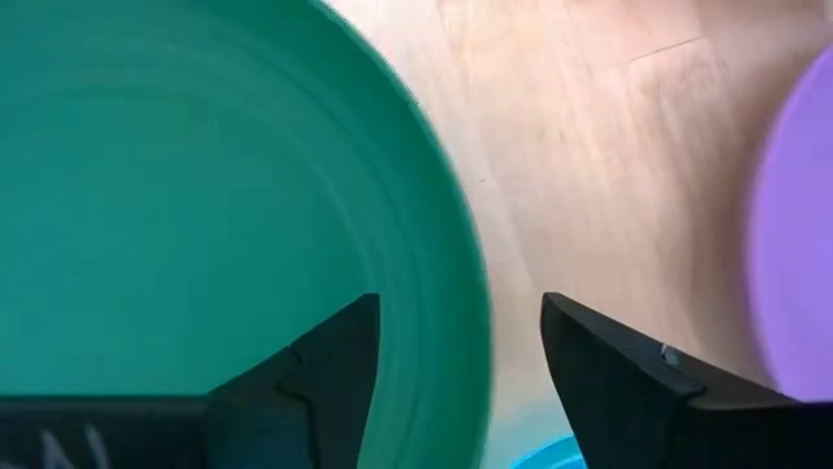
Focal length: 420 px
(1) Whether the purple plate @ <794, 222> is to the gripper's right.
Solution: yes
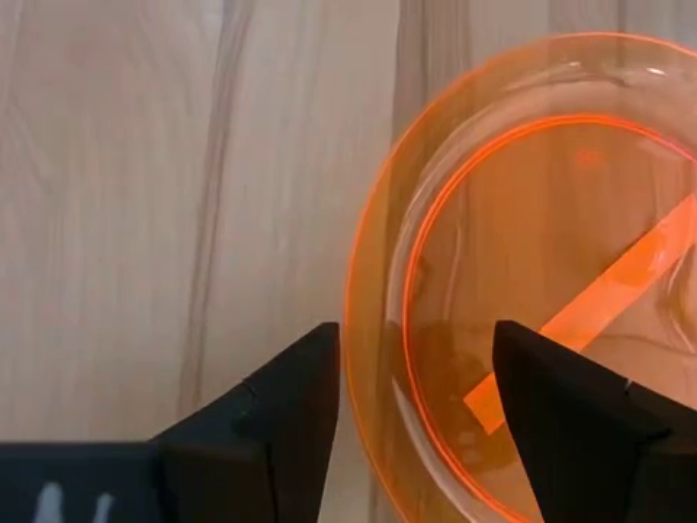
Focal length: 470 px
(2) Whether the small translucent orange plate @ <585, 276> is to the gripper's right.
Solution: yes
